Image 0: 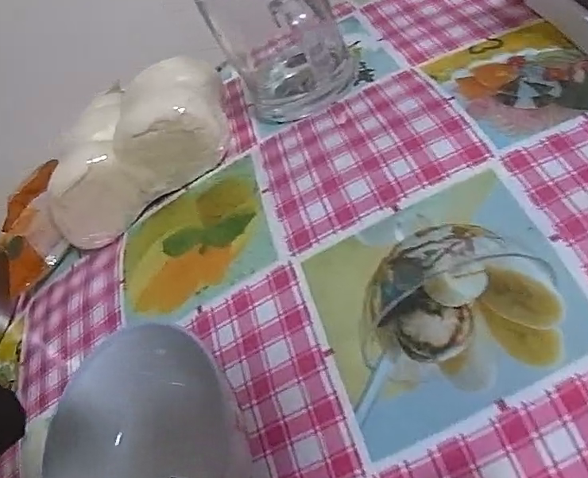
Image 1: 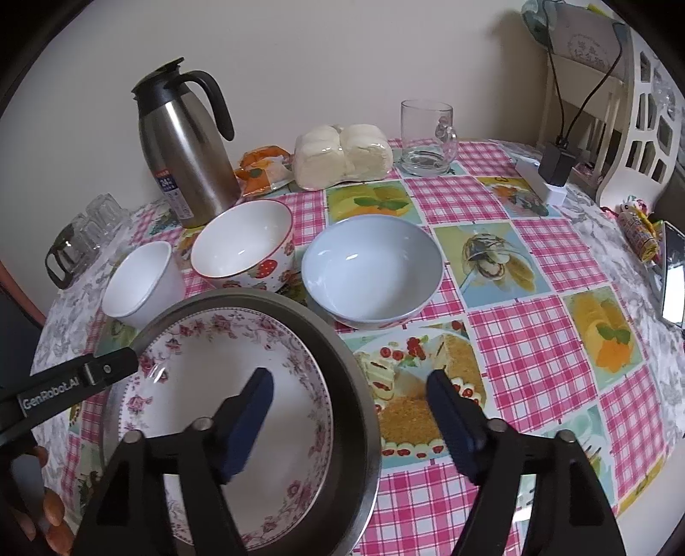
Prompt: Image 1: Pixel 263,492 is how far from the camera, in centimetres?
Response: 13.5 centimetres

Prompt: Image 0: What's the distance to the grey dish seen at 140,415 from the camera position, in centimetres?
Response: 21.8 centimetres

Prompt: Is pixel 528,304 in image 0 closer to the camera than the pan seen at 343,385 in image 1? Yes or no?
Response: no

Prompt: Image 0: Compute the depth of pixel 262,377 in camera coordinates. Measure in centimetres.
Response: 23.2 centimetres

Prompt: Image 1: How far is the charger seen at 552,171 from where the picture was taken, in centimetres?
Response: 28.1 centimetres

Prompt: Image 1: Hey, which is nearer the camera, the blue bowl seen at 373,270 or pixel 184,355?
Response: pixel 184,355

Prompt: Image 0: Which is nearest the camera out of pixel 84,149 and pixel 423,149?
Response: pixel 423,149

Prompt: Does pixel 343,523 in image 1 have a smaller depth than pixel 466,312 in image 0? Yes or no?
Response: yes

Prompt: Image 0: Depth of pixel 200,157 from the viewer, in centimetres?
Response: 34.7 centimetres

